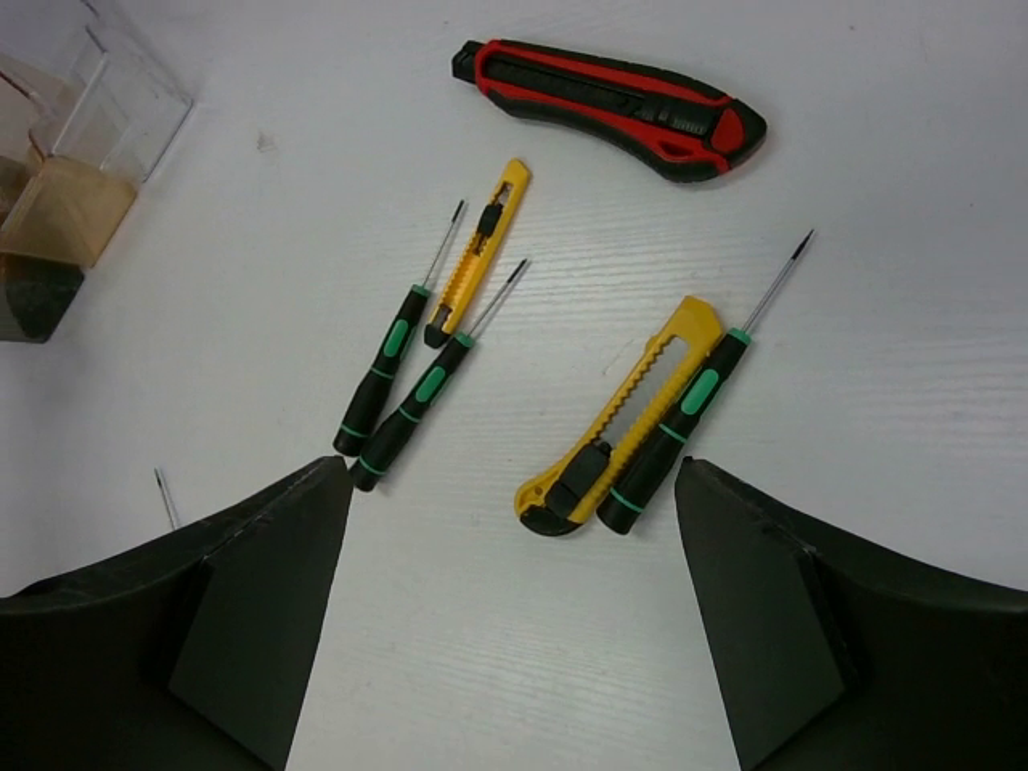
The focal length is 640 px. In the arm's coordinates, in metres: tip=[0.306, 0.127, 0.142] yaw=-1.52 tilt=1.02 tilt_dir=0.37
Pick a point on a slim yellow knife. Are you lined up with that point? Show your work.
Slim yellow knife: pixel (479, 251)
Where the gripper would land if lowered straight down: (650, 457)
Gap right in the picture ≈ -0.087 m
Gap up in the picture ≈ 0.102 m
Picture right, in the arm's axes = (cos(yaw), sin(yaw)) = (cos(-1.52), sin(-1.52)) = (0.051, -0.999)
Picture up, in the arm's axes = (-sin(yaw), cos(yaw)) = (0.999, 0.051)
Move = gap right * picture right + gap up * picture up = -0.087 * (0.051, -0.999) + 0.102 * (0.999, 0.051) = (0.097, 0.092) m
Target = tip + move = (0.306, 0.127) + (0.097, 0.092) = (0.403, 0.219) m
Length of the move = sqrt(0.097^2 + 0.092^2) = 0.134 m
Lined up (within 0.02 m)? 0.134 >= 0.02, so no
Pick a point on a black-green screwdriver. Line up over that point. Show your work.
Black-green screwdriver: pixel (667, 426)
Where the gripper would land if lowered straight down: (650, 457)
Gap right in the picture ≈ 0.007 m
Gap up in the picture ≈ 0.013 m
Picture right, in the arm's axes = (cos(yaw), sin(yaw)) = (cos(-1.52), sin(-1.52)) = (0.051, -0.999)
Picture up, in the arm's axes = (-sin(yaw), cos(yaw)) = (0.999, 0.051)
Move = gap right * picture right + gap up * picture up = 0.007 * (0.051, -0.999) + 0.013 * (0.999, 0.051) = (0.013, -0.006) m
Target = tip + move = (0.306, 0.127) + (0.013, -0.006) = (0.319, 0.121) m
Length of the move = sqrt(0.013^2 + (-0.006)^2) = 0.014 m
Lined up already (within 0.02 m)? 0.014 < 0.02, so yes
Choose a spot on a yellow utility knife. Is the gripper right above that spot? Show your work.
Yellow utility knife: pixel (619, 413)
Where the gripper would land if lowered straight down: (650, 457)
Gap right in the picture ≈ -0.017 m
Gap up in the picture ≈ 0.019 m
Picture right, in the arm's axes = (cos(yaw), sin(yaw)) = (cos(-1.52), sin(-1.52)) = (0.051, -0.999)
Picture up, in the arm's axes = (-sin(yaw), cos(yaw)) = (0.999, 0.051)
Move = gap right * picture right + gap up * picture up = -0.017 * (0.051, -0.999) + 0.019 * (0.999, 0.051) = (0.018, 0.018) m
Target = tip + move = (0.306, 0.127) + (0.018, 0.018) = (0.324, 0.145) m
Length of the move = sqrt(0.018^2 + 0.018^2) = 0.025 m
Lined up (within 0.02 m)? 0.025 >= 0.02, so no
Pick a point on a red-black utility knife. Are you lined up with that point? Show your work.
Red-black utility knife: pixel (609, 87)
Where the gripper would land if lowered straight down: (650, 457)
Gap right in the picture ≈ -0.014 m
Gap up in the picture ≈ 0.162 m
Picture right, in the arm's axes = (cos(yaw), sin(yaw)) = (cos(-1.52), sin(-1.52)) = (0.051, -0.999)
Picture up, in the arm's axes = (-sin(yaw), cos(yaw)) = (0.999, 0.051)
Move = gap right * picture right + gap up * picture up = -0.014 * (0.051, -0.999) + 0.162 * (0.999, 0.051) = (0.161, 0.022) m
Target = tip + move = (0.306, 0.127) + (0.161, 0.022) = (0.467, 0.149) m
Length of the move = sqrt(0.161^2 + 0.022^2) = 0.162 m
Lined up (within 0.02 m)? 0.162 >= 0.02, so no
